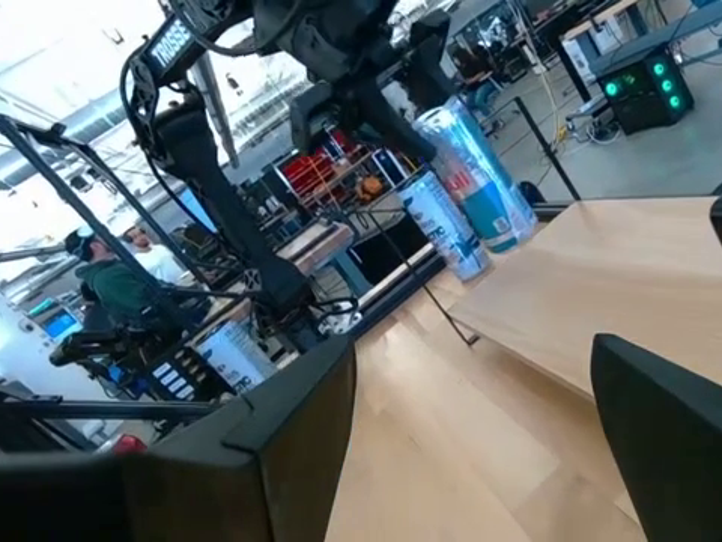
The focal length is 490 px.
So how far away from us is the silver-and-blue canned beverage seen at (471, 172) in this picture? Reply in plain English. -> From the lens, the silver-and-blue canned beverage seen at (471, 172) is about 41.3 centimeters away.
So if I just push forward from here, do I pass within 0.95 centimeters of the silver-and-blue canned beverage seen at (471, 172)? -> No.
